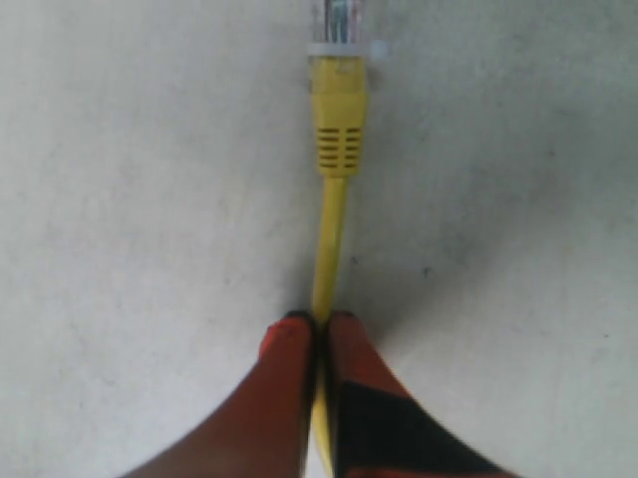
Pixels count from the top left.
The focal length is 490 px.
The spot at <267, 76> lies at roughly 12.0 cm from the camera.
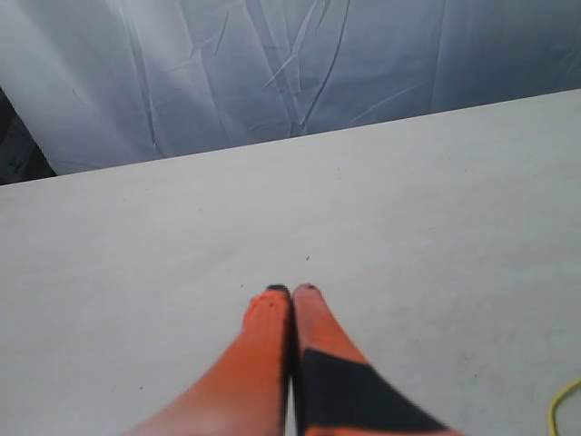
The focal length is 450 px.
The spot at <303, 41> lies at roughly 73.0 cm from the camera.
